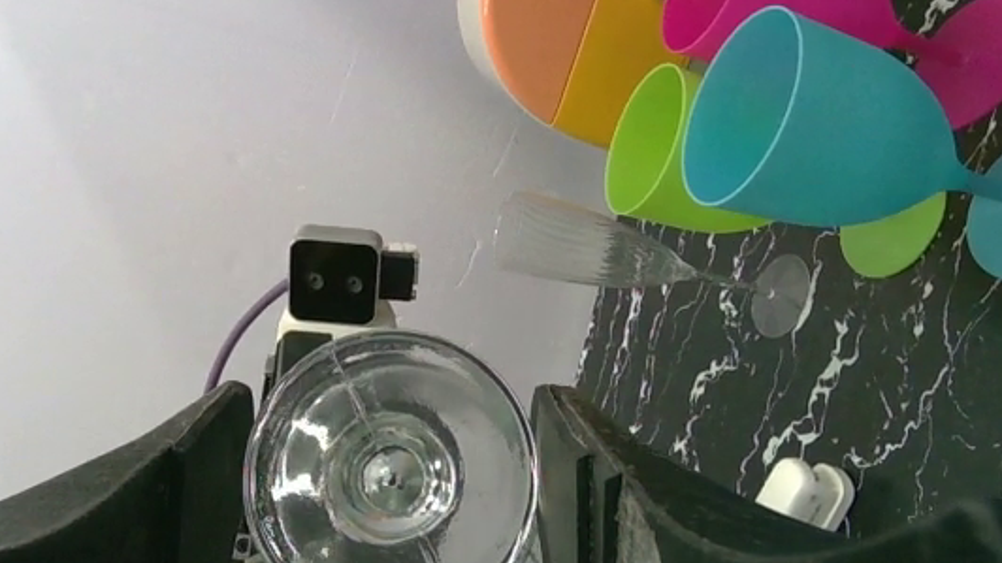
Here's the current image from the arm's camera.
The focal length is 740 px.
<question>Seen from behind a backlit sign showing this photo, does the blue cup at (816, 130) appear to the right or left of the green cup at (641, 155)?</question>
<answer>Left.</answer>
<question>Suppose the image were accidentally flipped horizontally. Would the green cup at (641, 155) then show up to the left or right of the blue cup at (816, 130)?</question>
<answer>Right.</answer>
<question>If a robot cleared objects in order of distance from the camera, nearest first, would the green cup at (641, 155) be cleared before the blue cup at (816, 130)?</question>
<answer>No.</answer>
